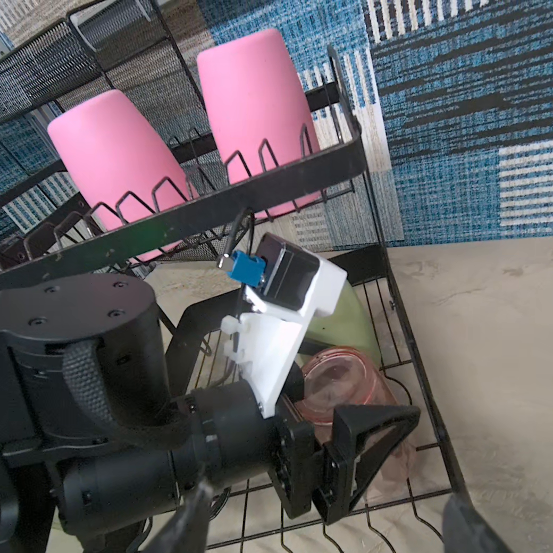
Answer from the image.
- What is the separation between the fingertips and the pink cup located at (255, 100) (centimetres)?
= 23.6
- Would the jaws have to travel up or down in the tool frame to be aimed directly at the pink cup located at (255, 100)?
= up
